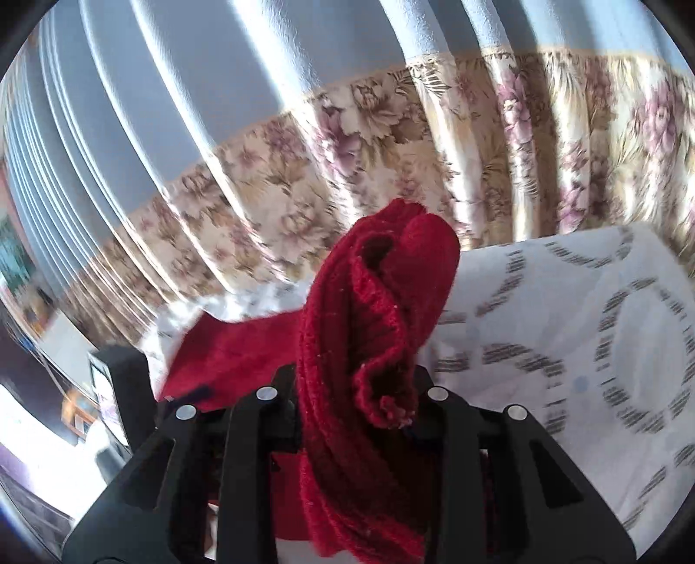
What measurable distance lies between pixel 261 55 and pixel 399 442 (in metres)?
0.549

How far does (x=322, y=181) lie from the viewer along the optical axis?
1.803ft

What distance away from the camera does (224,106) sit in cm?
39.0

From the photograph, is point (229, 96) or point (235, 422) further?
point (229, 96)

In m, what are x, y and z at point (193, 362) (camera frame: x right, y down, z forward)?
(-0.215, 0.118, 0.312)

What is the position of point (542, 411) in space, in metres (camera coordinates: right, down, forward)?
(0.153, 0.106, 0.151)

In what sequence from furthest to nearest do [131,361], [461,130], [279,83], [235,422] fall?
[279,83] > [461,130] > [131,361] > [235,422]

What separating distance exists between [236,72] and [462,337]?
21.90 inches

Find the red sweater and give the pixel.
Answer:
[378, 329]

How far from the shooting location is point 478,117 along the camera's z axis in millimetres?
352

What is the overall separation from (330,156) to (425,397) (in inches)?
15.89

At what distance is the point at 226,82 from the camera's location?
1.194 feet

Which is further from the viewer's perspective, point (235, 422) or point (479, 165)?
point (479, 165)

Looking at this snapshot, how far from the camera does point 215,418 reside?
0.230 feet

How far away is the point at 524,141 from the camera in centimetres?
30.2

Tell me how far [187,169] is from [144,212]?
0.230 m

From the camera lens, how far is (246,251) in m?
0.727

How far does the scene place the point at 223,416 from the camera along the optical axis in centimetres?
7.2
